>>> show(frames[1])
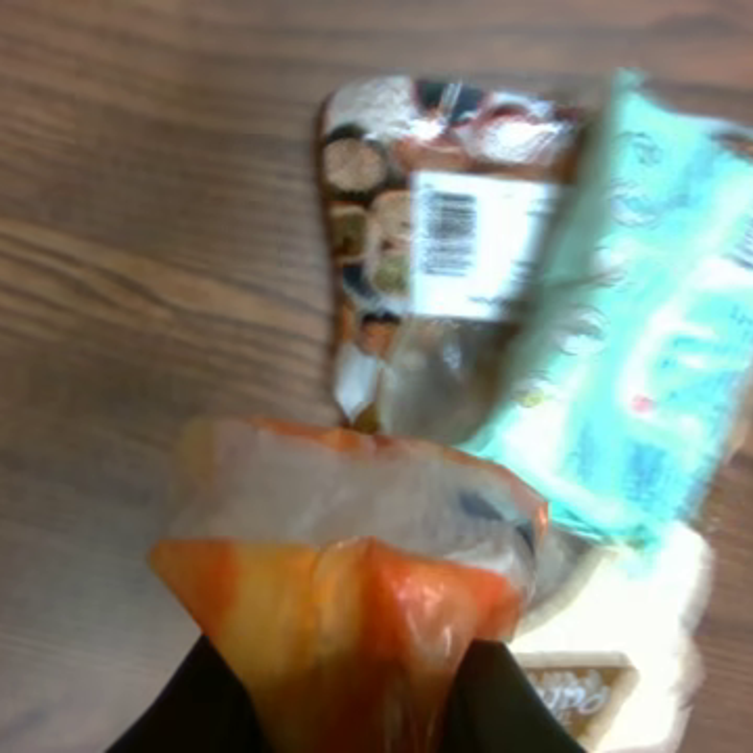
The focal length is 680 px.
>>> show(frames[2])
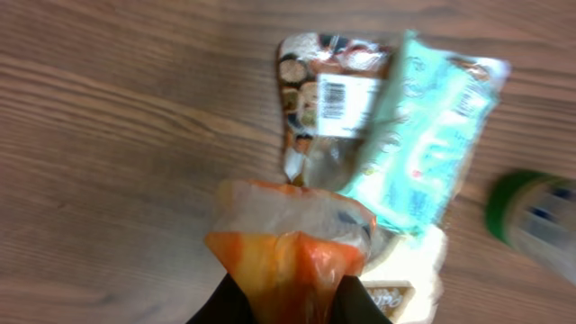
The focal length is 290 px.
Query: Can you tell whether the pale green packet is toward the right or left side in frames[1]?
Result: right
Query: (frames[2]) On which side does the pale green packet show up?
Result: right
